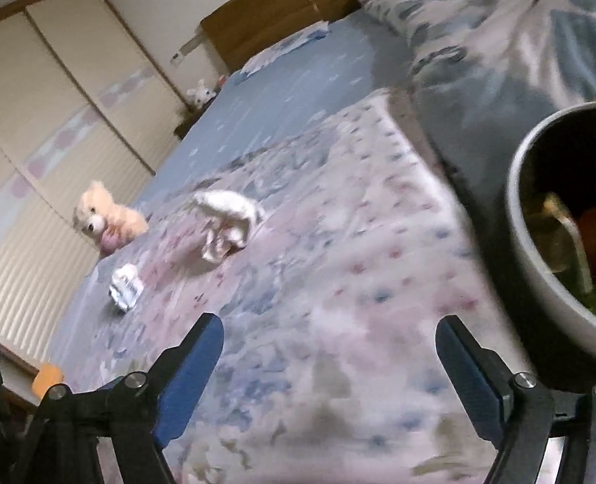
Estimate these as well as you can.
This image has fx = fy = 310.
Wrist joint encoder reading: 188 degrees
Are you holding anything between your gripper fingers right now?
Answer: No, nothing is held
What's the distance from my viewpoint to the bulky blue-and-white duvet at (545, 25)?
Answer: 7.8 inches
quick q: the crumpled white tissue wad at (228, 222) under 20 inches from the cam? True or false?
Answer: true
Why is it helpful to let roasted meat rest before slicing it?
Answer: Resting helps the meat keep more of its juices when it is cut.
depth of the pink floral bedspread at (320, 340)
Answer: 7.2 inches
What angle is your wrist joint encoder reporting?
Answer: My wrist joint encoder reports 188 degrees.
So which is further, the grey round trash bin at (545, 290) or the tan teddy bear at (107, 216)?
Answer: the tan teddy bear
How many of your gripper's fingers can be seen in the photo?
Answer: Two
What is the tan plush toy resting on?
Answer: The flowery bed sheet
